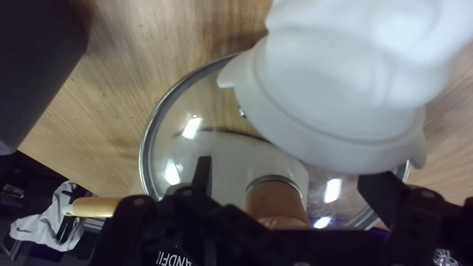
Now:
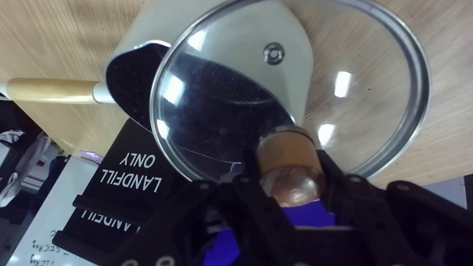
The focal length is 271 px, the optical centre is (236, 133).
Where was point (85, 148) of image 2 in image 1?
hidden
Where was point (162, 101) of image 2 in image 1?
hidden
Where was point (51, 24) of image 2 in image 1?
[98, 148]
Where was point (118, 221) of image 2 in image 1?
out of view
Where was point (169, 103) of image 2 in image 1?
hidden
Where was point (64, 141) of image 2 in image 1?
hidden
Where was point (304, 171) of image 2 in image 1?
moved
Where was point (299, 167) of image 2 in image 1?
moved
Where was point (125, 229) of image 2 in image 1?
out of view
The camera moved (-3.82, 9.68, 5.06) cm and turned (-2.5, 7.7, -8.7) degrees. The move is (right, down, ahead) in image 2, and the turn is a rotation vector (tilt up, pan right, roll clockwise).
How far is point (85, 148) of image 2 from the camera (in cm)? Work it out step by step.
Match in image 1: hidden, so can't triangulate
Depth by eye ≈ 80.3 cm
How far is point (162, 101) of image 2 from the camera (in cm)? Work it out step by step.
Match in image 1: hidden, so can't triangulate
Depth by eye ≈ 19.1 cm
